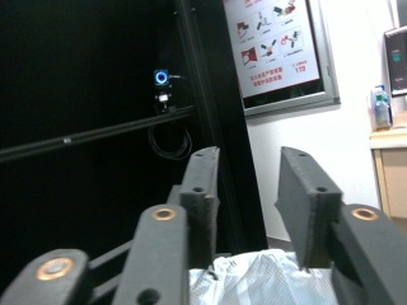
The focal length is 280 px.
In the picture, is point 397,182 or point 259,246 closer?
point 397,182

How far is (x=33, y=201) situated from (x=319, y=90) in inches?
51.73

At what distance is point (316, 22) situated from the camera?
121.8 centimetres

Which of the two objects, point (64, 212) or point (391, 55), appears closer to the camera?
point (64, 212)

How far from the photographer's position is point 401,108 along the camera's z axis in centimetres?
153.6

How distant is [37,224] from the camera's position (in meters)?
1.108

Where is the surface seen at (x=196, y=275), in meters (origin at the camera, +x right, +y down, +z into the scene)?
(-0.006, 0.122, 0.276)

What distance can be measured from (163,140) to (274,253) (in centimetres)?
124.4

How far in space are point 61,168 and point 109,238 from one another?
377 millimetres

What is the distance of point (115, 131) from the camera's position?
1255 mm

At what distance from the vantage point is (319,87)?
1.288 metres

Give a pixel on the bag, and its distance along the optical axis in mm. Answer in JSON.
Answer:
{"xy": [256, 281], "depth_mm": 274}

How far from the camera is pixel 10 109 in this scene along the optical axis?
105.6 centimetres

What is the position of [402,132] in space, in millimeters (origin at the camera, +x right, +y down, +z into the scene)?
(865, -86, 1128)

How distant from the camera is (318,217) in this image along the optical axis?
2.87 inches

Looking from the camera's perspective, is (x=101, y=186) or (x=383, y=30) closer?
(x=101, y=186)

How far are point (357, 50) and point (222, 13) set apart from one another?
69.9 cm

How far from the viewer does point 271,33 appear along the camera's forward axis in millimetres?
1386
